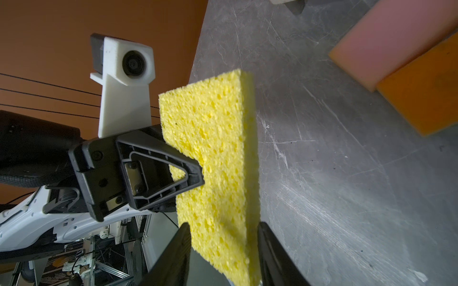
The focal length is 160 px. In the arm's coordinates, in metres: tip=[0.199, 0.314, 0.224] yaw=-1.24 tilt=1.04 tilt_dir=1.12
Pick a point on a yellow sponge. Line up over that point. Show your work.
Yellow sponge: at (207, 110)
Where the gripper would land: (231, 226)
Offset right in the picture ≈ -0.001 m
Offset up in the picture ≈ 0.066 m
Picture right, in the arm's axes = (cos(yaw), sin(yaw)) = (cos(-1.24), sin(-1.24)) = (0.325, -0.946)
Picture up, in the arm's axes = (-sin(yaw), cos(yaw)) = (0.946, 0.325)
Move = offset right × picture right + offset up × picture up = -0.001 × (0.325, -0.946) + 0.066 × (0.946, 0.325) = (0.062, 0.022) m
Target = tip + move = (0.199, 0.314) + (0.062, 0.022) = (0.261, 0.336) m
Length of the move = √(0.062² + 0.022²) = 0.066 m
Lined up to begin with (within 0.02 m)? 0.066 ≥ 0.02, so no
